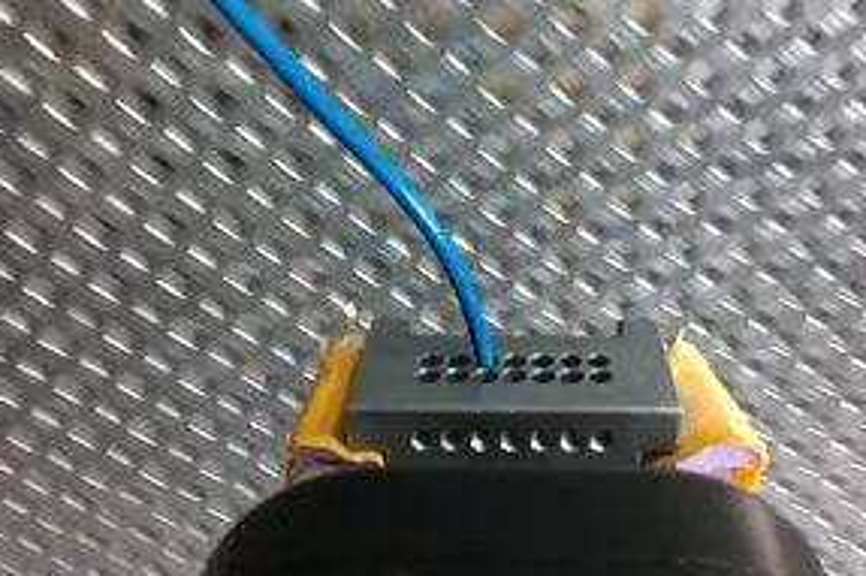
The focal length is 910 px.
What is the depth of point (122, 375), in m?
0.301
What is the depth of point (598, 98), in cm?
26.7
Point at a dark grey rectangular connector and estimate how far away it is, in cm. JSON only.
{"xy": [574, 402], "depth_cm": 11.2}
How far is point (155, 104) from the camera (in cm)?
25.6
